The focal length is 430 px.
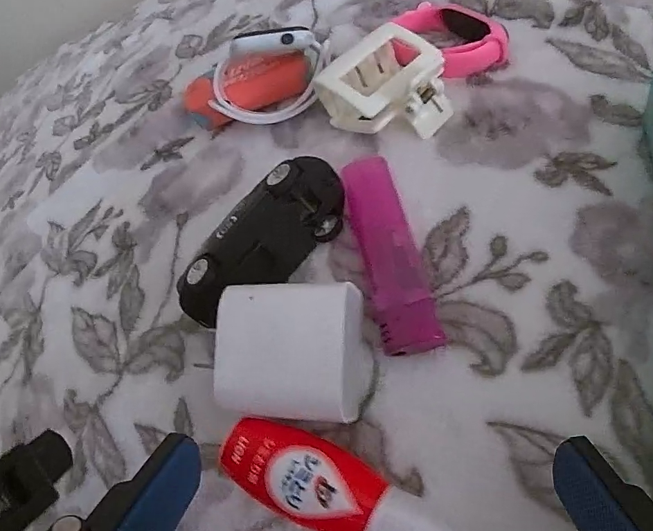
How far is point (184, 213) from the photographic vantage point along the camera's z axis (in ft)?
0.673

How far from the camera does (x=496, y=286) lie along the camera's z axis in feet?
0.452

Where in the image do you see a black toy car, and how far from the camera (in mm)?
[266,237], 150 mm

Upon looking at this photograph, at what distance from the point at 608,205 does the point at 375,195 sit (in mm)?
90

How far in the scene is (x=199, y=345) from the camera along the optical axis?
16.7cm

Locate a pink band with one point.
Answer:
(456,36)

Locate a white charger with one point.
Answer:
[290,354]

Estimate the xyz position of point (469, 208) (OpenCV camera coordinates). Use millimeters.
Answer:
(53, -22, 154)

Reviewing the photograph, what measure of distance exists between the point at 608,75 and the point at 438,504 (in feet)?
0.676

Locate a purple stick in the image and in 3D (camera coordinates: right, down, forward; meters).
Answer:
(394, 268), at (0.023, 0.001, 0.143)

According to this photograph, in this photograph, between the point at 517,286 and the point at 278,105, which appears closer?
the point at 517,286

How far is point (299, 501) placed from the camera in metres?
0.109

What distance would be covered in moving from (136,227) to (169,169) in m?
0.038

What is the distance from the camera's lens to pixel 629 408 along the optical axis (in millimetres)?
104

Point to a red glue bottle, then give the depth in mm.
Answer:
(325, 489), 108 mm

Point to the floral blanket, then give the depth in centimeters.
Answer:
(532, 268), 13.6 centimeters

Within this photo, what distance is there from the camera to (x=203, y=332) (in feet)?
0.555

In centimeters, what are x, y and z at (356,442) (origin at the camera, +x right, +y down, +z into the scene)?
(0.9, 5.7, 13.0)

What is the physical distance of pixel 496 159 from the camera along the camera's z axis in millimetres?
160

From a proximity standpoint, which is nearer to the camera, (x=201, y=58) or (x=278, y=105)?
(x=278, y=105)

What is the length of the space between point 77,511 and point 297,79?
0.238 meters

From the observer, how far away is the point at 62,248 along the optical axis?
9.21 inches

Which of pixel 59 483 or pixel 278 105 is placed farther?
pixel 278 105
